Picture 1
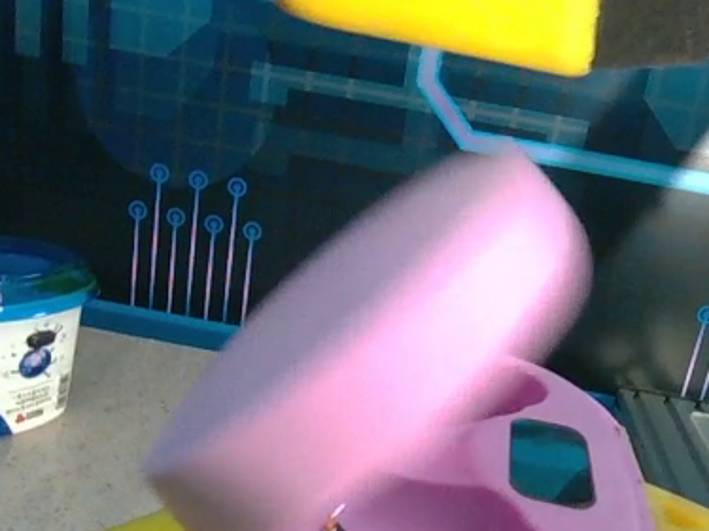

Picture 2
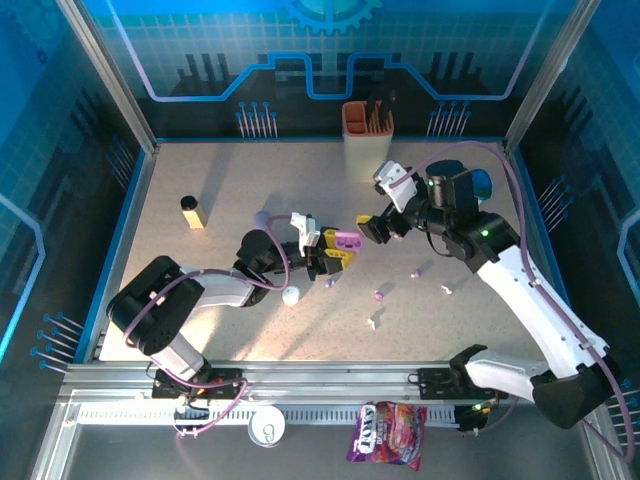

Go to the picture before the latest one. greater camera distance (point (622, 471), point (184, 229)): point (184, 229)
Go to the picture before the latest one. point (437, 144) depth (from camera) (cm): 64.6
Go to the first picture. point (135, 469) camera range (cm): 48.6
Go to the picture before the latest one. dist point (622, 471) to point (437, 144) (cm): 59.5
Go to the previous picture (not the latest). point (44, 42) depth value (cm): 67.8
